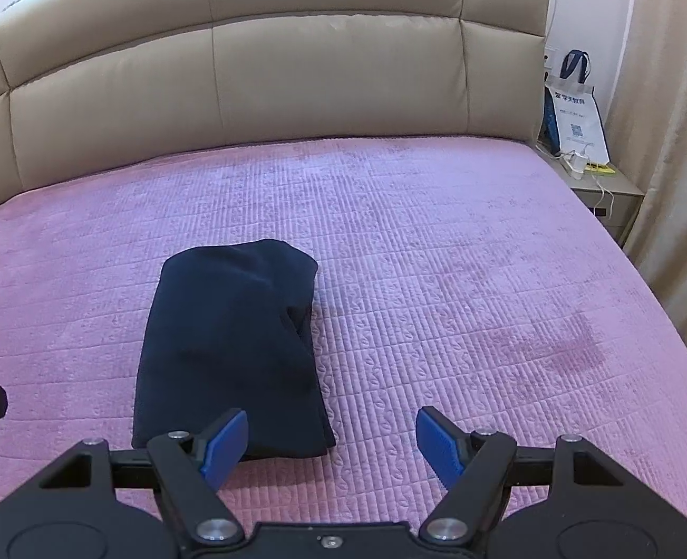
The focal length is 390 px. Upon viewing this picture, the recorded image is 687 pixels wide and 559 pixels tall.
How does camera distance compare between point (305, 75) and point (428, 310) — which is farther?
point (305, 75)

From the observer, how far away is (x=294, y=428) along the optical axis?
38.4cm

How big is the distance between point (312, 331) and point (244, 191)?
41.1 centimetres

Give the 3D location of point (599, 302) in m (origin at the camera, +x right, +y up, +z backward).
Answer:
(0.469, -0.029, -0.612)

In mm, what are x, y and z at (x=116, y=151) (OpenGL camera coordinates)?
(-617, 370, -915)

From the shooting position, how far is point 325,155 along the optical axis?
0.922 metres

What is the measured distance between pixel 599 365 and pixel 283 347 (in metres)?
0.481

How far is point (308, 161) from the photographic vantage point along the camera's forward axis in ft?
2.956

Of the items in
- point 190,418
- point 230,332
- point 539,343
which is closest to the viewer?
point 190,418

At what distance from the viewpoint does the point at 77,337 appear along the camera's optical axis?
20.84 inches

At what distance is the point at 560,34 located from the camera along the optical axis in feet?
3.621

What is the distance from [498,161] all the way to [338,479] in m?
0.887

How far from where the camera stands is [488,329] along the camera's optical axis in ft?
1.814

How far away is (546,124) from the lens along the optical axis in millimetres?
1260

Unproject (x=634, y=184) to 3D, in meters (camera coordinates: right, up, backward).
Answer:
(1.130, 0.404, -1.197)

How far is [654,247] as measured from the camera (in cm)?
110.0

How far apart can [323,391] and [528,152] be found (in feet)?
3.125

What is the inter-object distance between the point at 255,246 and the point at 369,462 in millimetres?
325

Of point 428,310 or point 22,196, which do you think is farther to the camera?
point 22,196

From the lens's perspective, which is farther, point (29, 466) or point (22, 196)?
point (22, 196)

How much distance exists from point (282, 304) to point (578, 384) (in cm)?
43.6

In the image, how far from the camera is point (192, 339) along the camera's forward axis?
412mm

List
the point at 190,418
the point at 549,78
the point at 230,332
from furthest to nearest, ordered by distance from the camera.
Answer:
the point at 549,78, the point at 230,332, the point at 190,418
